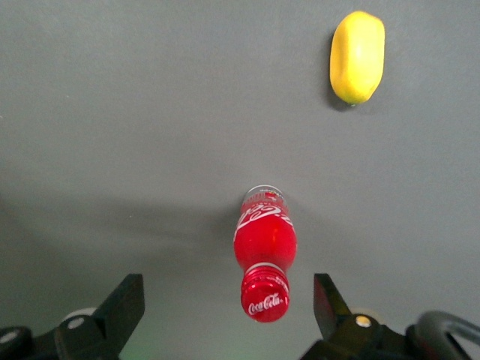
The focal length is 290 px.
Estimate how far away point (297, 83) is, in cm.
31.3
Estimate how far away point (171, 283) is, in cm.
36.9
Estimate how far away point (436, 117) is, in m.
0.314
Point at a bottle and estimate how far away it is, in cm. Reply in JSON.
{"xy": [264, 238], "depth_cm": 20.5}
